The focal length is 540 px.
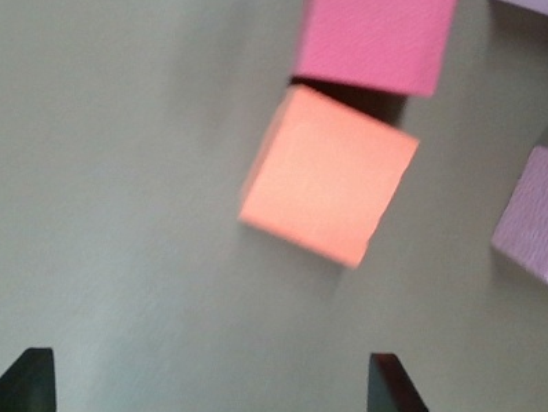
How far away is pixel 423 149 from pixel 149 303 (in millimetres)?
177

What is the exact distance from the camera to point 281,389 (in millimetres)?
326

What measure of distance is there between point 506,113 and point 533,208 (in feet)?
0.18

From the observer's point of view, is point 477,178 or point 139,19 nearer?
point 139,19

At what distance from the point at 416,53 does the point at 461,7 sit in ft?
0.25

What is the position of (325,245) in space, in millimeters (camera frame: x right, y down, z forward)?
(23, 18, 242)

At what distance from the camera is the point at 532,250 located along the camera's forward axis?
0.27 meters

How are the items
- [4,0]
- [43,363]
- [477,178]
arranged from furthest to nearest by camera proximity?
[477,178]
[4,0]
[43,363]

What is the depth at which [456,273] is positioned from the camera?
12.36 inches

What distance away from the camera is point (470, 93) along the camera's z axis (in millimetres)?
289

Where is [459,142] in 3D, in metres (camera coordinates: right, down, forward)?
(0.101, -0.035, 0.296)

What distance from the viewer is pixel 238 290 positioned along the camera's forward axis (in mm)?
309

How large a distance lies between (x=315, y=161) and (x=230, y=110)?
0.07 meters

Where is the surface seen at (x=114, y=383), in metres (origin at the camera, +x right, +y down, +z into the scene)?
(-0.096, 0.106, 0.320)

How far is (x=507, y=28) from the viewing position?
28.2 cm

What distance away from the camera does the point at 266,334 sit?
1.039ft

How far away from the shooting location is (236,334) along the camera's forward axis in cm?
31.6

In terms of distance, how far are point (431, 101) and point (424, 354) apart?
0.15 m

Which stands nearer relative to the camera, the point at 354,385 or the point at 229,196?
the point at 229,196

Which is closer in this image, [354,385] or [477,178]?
[477,178]

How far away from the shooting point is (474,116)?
0.29 m

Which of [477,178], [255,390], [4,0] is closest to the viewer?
[4,0]

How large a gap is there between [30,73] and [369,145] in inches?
7.08
